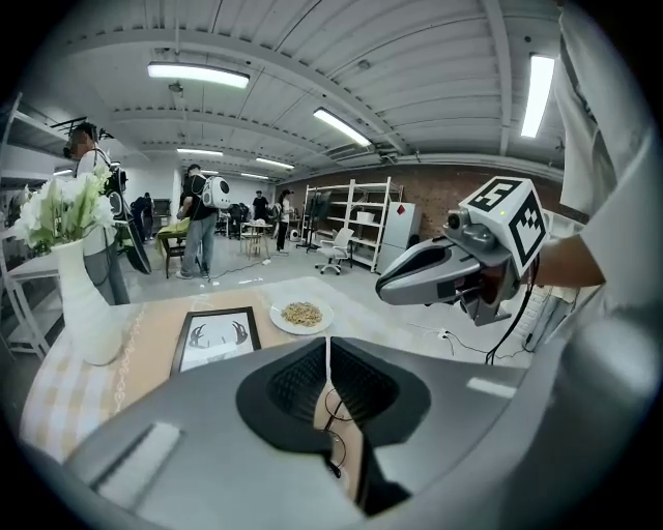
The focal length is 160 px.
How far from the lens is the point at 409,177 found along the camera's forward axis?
10.216 feet

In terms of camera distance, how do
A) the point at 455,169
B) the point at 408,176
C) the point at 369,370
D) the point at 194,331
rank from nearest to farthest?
the point at 369,370
the point at 194,331
the point at 455,169
the point at 408,176

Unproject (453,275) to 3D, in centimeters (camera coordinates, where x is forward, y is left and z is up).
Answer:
(11.5, -11.2, -1.3)

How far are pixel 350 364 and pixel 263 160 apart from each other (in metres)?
5.88

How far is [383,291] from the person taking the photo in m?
0.15

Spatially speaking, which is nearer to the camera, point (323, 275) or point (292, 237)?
point (323, 275)

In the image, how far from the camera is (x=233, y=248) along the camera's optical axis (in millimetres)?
3617

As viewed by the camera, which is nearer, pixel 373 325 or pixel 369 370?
pixel 369 370

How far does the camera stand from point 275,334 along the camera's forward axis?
29.8cm

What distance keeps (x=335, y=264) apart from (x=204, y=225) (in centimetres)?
243.7

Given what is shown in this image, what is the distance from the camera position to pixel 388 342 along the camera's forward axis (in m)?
0.31

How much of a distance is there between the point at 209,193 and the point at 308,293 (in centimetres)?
202.2

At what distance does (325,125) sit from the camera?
8.685 ft

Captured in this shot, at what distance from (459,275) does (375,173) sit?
4492 mm

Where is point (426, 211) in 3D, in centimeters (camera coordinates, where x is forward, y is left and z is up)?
(288.7, -212.5, 105.3)

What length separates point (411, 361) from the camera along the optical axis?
61 mm

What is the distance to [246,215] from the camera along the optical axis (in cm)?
492.5

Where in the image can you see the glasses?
(334, 409)
